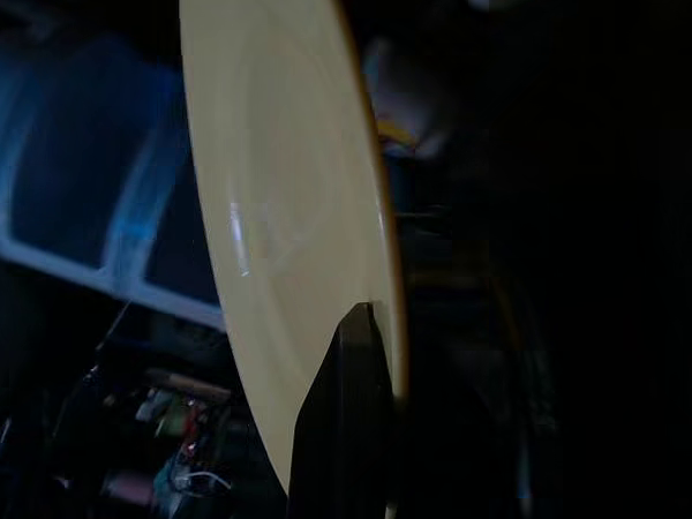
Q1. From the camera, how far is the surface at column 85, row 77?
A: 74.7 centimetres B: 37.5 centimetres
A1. B

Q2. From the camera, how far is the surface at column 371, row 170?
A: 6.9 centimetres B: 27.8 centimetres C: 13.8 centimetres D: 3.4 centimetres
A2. A

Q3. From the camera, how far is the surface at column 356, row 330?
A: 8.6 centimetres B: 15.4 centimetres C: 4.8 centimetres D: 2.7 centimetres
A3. A

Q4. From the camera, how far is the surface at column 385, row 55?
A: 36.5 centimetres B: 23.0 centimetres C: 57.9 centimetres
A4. A

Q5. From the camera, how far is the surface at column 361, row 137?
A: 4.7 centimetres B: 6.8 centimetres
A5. B

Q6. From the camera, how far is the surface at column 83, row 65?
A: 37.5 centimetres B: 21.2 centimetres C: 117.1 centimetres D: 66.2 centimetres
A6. A

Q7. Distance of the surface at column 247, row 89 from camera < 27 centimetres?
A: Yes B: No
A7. A

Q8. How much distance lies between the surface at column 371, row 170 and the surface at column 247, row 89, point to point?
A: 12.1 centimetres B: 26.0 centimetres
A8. A

